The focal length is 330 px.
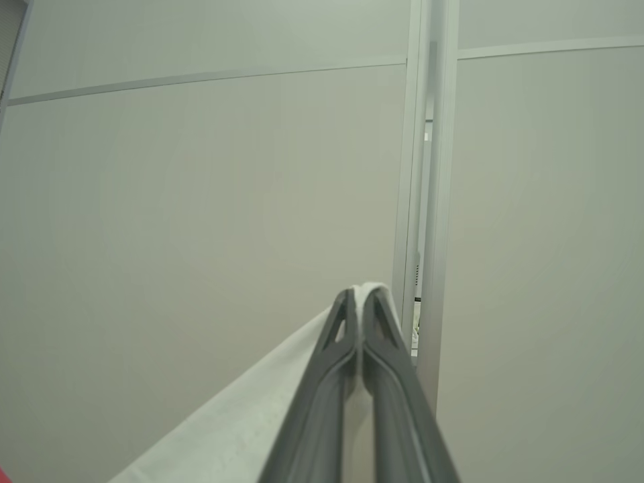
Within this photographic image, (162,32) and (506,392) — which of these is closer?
(506,392)

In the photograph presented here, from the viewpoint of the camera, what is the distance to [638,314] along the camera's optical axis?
36.3 cm

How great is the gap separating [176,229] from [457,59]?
0.532 metres

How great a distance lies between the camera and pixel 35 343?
0.662m

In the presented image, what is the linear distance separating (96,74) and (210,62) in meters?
0.252

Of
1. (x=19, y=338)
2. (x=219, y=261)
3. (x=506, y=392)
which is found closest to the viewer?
(x=506, y=392)

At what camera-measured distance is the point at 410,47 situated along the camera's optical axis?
1.707 ft

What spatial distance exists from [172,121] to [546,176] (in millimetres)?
636

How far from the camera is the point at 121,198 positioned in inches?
25.79

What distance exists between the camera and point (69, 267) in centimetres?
66.4

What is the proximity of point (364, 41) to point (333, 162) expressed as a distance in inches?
7.94

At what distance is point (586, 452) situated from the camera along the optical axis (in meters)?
0.354

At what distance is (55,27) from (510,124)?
929 mm

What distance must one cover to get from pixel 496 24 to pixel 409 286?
40.0cm

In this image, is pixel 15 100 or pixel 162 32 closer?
pixel 162 32

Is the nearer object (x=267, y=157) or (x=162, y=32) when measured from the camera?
(x=267, y=157)

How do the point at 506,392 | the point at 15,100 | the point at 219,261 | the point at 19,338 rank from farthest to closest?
the point at 15,100 → the point at 19,338 → the point at 219,261 → the point at 506,392

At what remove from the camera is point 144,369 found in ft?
1.962

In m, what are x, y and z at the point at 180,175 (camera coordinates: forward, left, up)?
(0.629, 0.252, 0.117)

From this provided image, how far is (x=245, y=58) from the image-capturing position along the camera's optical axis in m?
0.644

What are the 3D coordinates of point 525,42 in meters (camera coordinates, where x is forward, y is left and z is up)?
(0.453, -0.286, 0.281)

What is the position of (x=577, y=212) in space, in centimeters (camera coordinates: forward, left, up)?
(40.8, -34.0, 4.0)

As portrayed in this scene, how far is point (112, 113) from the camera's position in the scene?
697 mm
